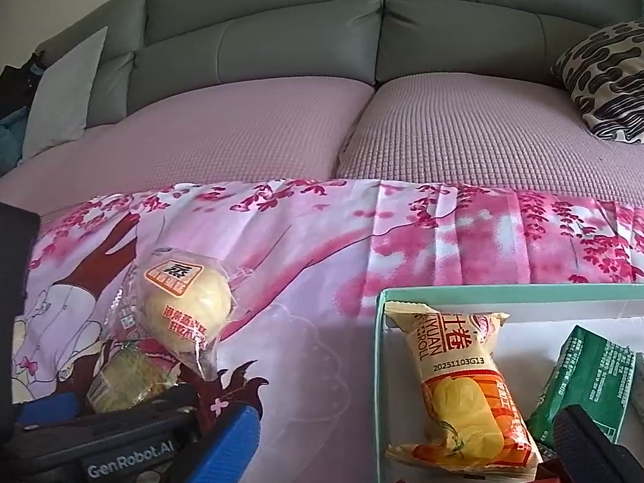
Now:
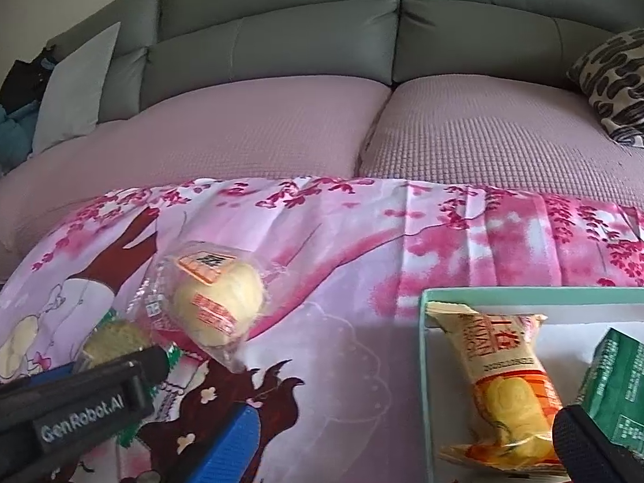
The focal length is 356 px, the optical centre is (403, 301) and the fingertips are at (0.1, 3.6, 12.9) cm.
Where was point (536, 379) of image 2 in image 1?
[487, 379]
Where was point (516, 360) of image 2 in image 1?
[466, 360]
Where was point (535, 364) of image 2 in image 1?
[486, 364]
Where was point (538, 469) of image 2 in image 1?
[488, 471]
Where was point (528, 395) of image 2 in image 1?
[477, 395]
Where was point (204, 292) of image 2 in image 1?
[173, 305]
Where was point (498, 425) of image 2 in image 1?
[444, 425]
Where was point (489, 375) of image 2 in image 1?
[437, 375]
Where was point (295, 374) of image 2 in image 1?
[260, 374]
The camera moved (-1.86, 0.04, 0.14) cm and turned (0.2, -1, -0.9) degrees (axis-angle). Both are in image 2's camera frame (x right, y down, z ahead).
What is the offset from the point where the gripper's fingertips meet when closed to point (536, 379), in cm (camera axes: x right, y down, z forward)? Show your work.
Match in image 1: (487, 379)
Lens distortion: too large to triangulate
Estimated depth ≈ 13.4 cm
Right of the camera ≈ 5.4 cm
Down from the camera ≈ 3.2 cm
Offset = (right, down, depth) − fingertips = (5.4, 3.2, 13.4) − (0.1, 3.6, 12.9) = (5.3, -0.4, 0.5) cm
Between the fingers? no
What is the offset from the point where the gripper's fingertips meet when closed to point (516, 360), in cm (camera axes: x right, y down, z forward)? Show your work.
Match in image 1: (466, 360)
Lens distortion: too large to triangulate
Estimated depth ≈ 13.9 cm
Right of the camera ≈ 4.6 cm
Down from the camera ≈ 2.4 cm
Offset = (right, down, depth) − fingertips = (4.6, 2.4, 13.9) − (0.1, 3.6, 12.9) = (4.5, -1.2, 1.0) cm
Between the fingers? maybe
